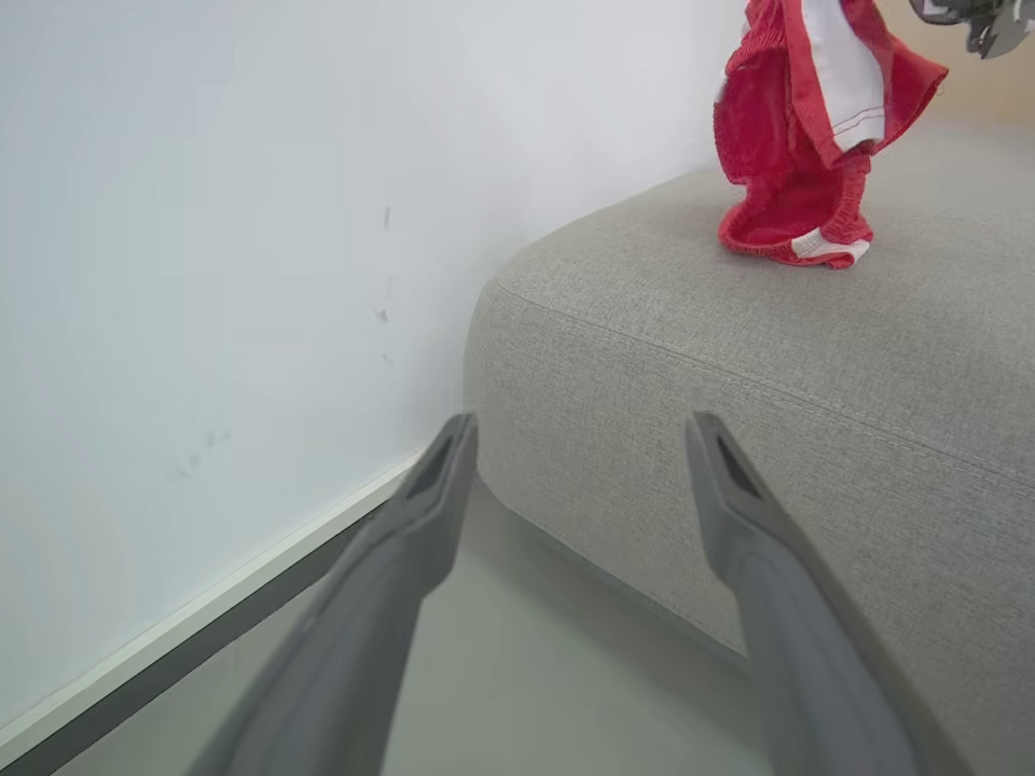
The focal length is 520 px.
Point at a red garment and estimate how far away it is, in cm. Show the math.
Location: (805, 139)
Edge pixels: (717, 98), (878, 151)
Apparent span = √((878 − 717)² + (151 − 98)²) = 169 px
Real span ≈ 10.3 cm
Depth = focal length × real span ÷ apparent span = 520 × 10.3 ÷ 169 = 31.7 cm
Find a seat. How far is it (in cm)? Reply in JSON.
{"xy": [914, 377], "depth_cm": 29.3}
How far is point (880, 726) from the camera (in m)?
0.057
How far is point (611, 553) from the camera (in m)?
0.432
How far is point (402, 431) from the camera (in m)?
0.591
